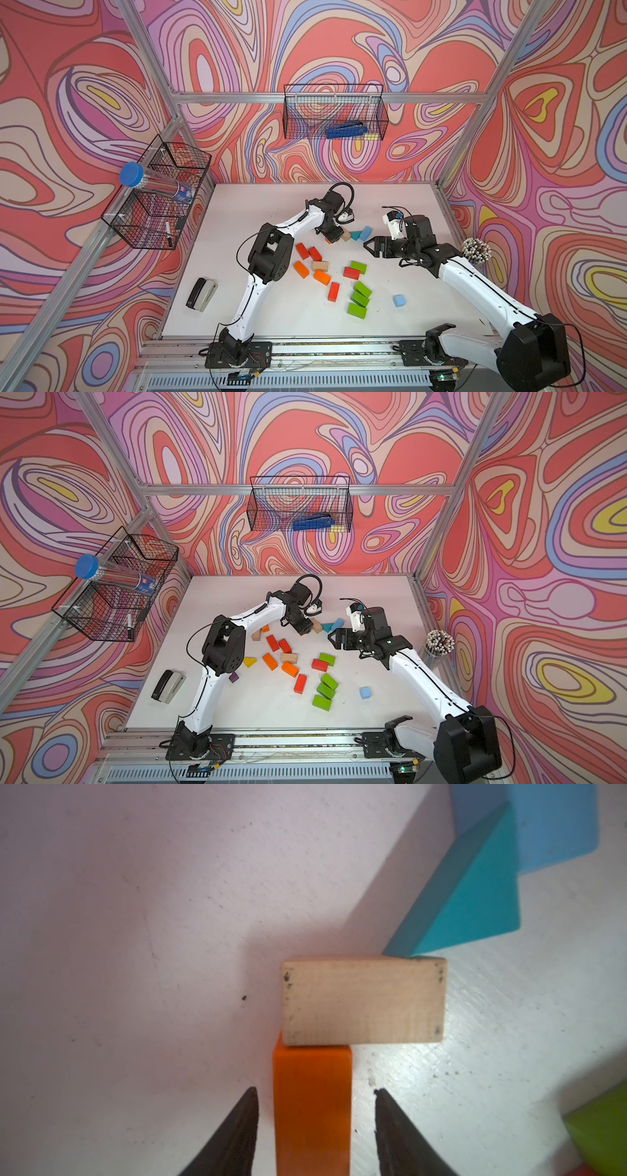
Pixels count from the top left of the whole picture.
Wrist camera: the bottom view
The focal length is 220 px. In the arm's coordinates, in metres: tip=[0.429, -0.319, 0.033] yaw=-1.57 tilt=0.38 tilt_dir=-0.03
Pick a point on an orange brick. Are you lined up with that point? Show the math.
Orange brick: pixel (311, 1123)
Spot straight below the gripper: (315, 1100)
Error right in the image ~ -0.001 m
Error up in the image ~ -0.001 m
Image right, in the arm's axes = (cos(yaw), sin(yaw)) = (cos(-1.57), sin(-1.57)) = (0.001, -1.000)
Image up, in the arm's axes = (-sin(yaw), cos(yaw)) = (1.000, 0.001)
Move = error right * image right + error up * image up = -0.001 * (0.001, -1.000) + (-0.001) * (1.000, 0.001) = (-0.001, 0.001) m
Target = tip + move = (0.429, -0.319) + (-0.001, 0.001) = (0.428, -0.318) m
Length of the move = sqrt((-0.001)**2 + 0.001**2) = 0.001 m
Lined up (within 0.02 m)? 0.001 < 0.02, so yes
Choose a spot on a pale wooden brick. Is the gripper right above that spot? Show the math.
Pale wooden brick: pixel (363, 1001)
Spot straight below the gripper: (315, 1100)
Error right in the image ~ 0.017 m
Error up in the image ~ 0.044 m
Image right, in the arm's axes = (cos(yaw), sin(yaw)) = (cos(-1.57), sin(-1.57)) = (0.001, -1.000)
Image up, in the arm's axes = (-sin(yaw), cos(yaw)) = (1.000, 0.001)
Move = error right * image right + error up * image up = 0.017 * (0.001, -1.000) + 0.044 * (1.000, 0.001) = (0.044, -0.017) m
Target = tip + move = (0.429, -0.319) + (0.044, -0.017) = (0.473, -0.336) m
Length of the move = sqrt(0.044**2 + (-0.017)**2) = 0.047 m
Lined up (within 0.02 m)? 0.047 >= 0.02, so no
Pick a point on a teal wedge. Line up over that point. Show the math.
Teal wedge: pixel (475, 902)
Spot straight below the gripper: (315, 1100)
Error right in the image ~ 0.054 m
Error up in the image ~ 0.075 m
Image right, in the arm's axes = (cos(yaw), sin(yaw)) = (cos(-1.57), sin(-1.57)) = (0.001, -1.000)
Image up, in the arm's axes = (-sin(yaw), cos(yaw)) = (1.000, 0.001)
Move = error right * image right + error up * image up = 0.054 * (0.001, -1.000) + 0.075 * (1.000, 0.001) = (0.075, -0.054) m
Target = tip + move = (0.429, -0.319) + (0.075, -0.054) = (0.504, -0.373) m
Length of the move = sqrt(0.075**2 + (-0.054)**2) = 0.092 m
Already lined up (within 0.02 m)? 0.092 >= 0.02, so no
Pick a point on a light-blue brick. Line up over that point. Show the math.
Light-blue brick: pixel (556, 827)
Spot straight below the gripper: (315, 1100)
Error right in the image ~ 0.077 m
Error up in the image ~ 0.097 m
Image right, in the arm's axes = (cos(yaw), sin(yaw)) = (cos(-1.57), sin(-1.57)) = (0.001, -1.000)
Image up, in the arm's axes = (-sin(yaw), cos(yaw)) = (1.000, 0.001)
Move = error right * image right + error up * image up = 0.077 * (0.001, -1.000) + 0.097 * (1.000, 0.001) = (0.097, -0.077) m
Target = tip + move = (0.429, -0.319) + (0.097, -0.077) = (0.526, -0.396) m
Length of the move = sqrt(0.097**2 + (-0.077)**2) = 0.124 m
Already lined up (within 0.02 m)? 0.124 >= 0.02, so no
